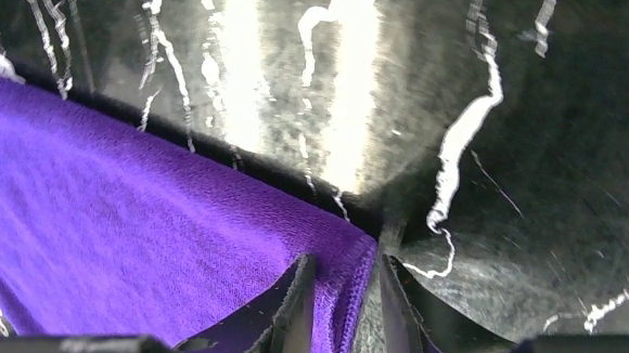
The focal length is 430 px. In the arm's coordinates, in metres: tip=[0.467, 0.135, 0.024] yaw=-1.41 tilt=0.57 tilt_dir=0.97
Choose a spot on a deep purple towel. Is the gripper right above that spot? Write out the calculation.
Deep purple towel: pixel (131, 235)
Where the gripper would land: (346, 262)
Error right in the image: about -0.126 m
Error up in the image: about -0.026 m, after correcting for the viewing angle (in raw pixels, the point is above the landing spot)
Image right, in the arm's axes = (cos(yaw), sin(yaw)) = (cos(-1.41), sin(-1.41)) = (0.160, -0.987)
Image up, in the arm's axes = (-sin(yaw), cos(yaw)) = (0.987, 0.160)
Move = error right * image right + error up * image up = -0.126 * (0.160, -0.987) + (-0.026) * (0.987, 0.160) = (-0.046, 0.120) m
New position = tip + move = (0.467, 0.135) + (-0.046, 0.120) = (0.421, 0.255) m
Distance to move = sqrt((-0.046)^2 + 0.120^2) = 0.129 m
Lined up (within 0.02 m)? 0.129 >= 0.02, so no
